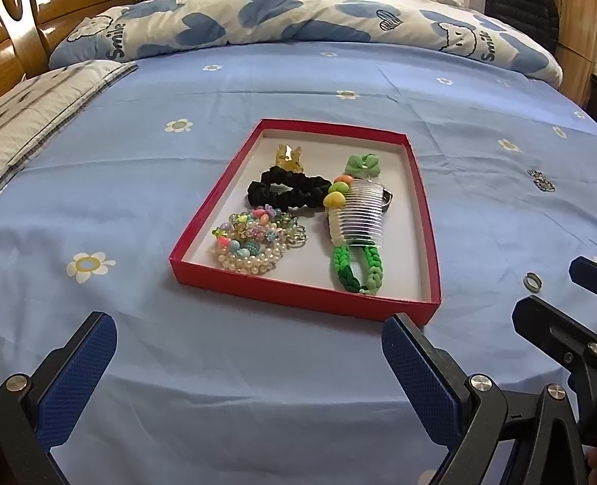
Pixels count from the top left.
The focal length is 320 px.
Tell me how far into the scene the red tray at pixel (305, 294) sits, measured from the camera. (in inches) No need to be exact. about 9 inches
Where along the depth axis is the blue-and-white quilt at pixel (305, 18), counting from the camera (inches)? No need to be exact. about 31 inches
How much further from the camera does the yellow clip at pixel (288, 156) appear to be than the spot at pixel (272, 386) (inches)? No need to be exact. about 7 inches
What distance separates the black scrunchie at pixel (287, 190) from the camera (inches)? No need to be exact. about 12 inches
